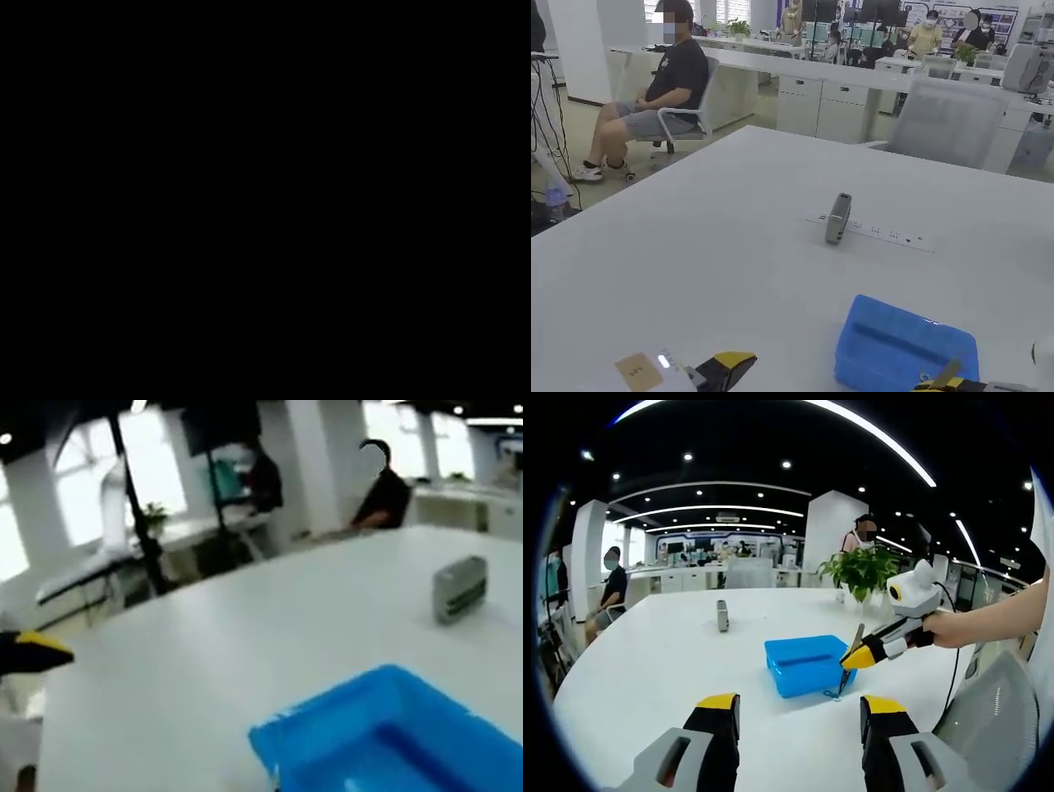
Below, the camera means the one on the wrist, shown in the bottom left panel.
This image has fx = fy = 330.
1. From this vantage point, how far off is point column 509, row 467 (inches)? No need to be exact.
148 in
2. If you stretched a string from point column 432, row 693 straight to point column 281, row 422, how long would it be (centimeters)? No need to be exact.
470 cm
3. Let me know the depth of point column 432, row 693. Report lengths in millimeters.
194 mm
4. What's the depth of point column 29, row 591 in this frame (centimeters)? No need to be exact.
335 cm
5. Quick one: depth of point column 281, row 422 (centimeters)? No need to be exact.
417 cm
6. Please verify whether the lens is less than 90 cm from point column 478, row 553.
yep
